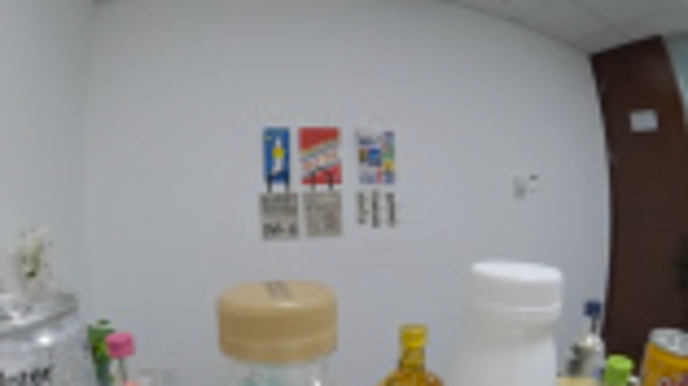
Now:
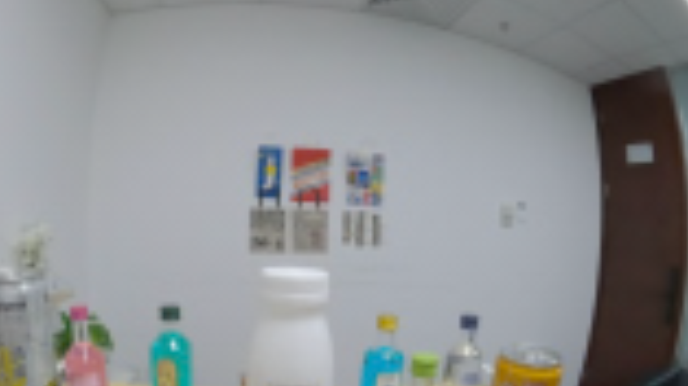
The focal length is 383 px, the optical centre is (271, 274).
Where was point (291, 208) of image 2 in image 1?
[303, 191]
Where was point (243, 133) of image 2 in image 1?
[246, 116]
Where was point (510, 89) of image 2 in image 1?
[513, 60]
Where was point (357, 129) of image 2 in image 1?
[364, 105]
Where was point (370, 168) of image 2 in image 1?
[381, 146]
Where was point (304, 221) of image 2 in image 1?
[317, 204]
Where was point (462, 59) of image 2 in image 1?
[464, 30]
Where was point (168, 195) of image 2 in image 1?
[171, 186]
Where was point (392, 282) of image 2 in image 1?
[410, 262]
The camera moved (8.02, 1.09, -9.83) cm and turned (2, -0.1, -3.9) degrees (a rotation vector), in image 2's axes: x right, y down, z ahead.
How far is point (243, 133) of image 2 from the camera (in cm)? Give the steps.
In image 1: (246, 116)
Lens distortion: too large to triangulate
Depth by eye: about 195.5 cm
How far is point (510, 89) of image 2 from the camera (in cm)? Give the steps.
In image 1: (513, 60)
Lens distortion: too large to triangulate
Depth by eye: about 195.5 cm
